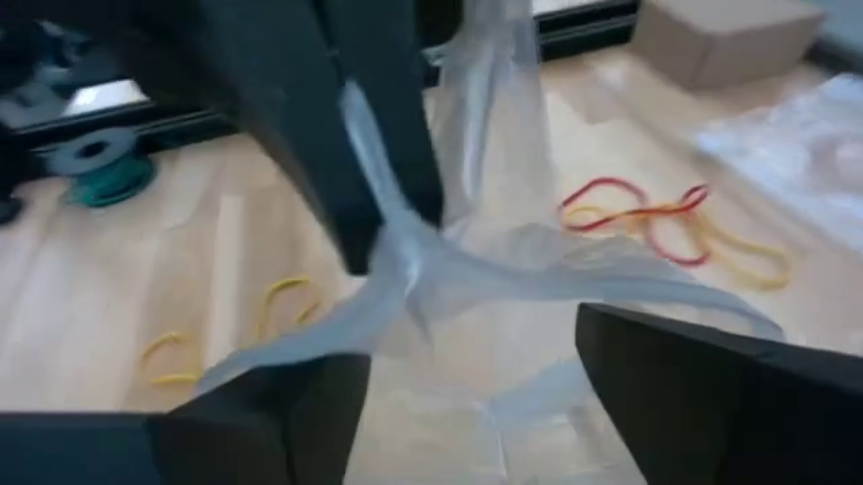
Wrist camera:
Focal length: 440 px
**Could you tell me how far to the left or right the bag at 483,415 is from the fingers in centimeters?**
Right by 1.4 cm.

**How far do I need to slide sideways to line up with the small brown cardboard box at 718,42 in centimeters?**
Right by 22.5 cm.

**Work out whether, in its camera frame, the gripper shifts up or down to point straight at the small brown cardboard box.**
Up.

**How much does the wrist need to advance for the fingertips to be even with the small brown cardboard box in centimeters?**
Approximately 30.0 cm.

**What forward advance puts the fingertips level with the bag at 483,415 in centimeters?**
Approximately 7.5 cm.

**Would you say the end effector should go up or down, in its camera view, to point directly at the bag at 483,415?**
Down.

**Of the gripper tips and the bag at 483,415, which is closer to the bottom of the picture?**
The bag at 483,415.

